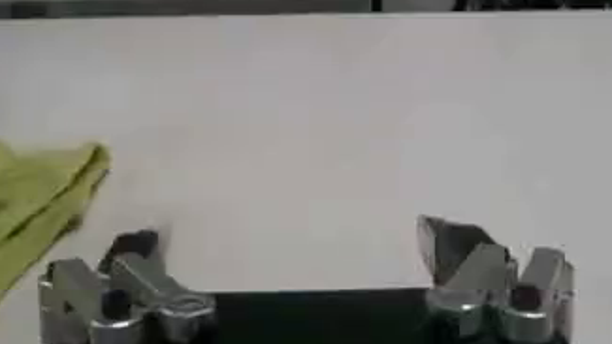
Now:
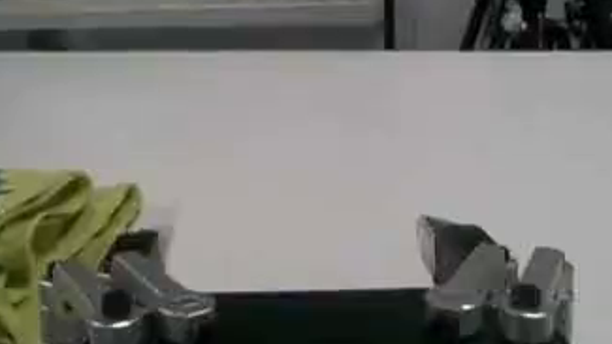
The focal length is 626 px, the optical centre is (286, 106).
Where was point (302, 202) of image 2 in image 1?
[289, 164]
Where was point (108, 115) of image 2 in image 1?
[89, 82]
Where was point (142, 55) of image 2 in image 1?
[125, 23]
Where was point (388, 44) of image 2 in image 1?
[376, 10]
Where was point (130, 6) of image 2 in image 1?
out of view
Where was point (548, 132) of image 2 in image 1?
[541, 92]
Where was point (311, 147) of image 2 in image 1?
[298, 110]
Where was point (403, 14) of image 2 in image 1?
out of view
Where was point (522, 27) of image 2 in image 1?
out of view
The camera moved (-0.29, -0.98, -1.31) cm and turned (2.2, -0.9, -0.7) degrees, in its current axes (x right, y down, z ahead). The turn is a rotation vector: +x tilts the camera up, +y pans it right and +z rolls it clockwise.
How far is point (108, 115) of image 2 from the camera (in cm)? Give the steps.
Match in image 1: (89, 82)
Lens distortion: small
Corrected for the turn = (89, 82) rotated by (-2.2, 0.9, 0.7) degrees = (100, 104)
Parallax in y = 104 - 115 = -11 px
Pixels from centre = 104 - 106 = -2 px
Depth = (focal length * move down - pixels from centre * move ahead) / parallax = (626 * (-0.98) - (-2) * (-1.31)) / (-11) = (-613.48 - 2.62) / (-11) = -616.1 / (-11) = 56.0 cm
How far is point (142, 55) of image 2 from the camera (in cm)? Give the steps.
Match in image 1: (125, 23)
Lens distortion: small
Corrected for the turn = (125, 23) rotated by (-2.2, 0.9, 0.7) degrees = (137, 46)
Parallax in y = 46 - 55 = -9 px, too small to triangulate
Depth ~ 72.6 cm
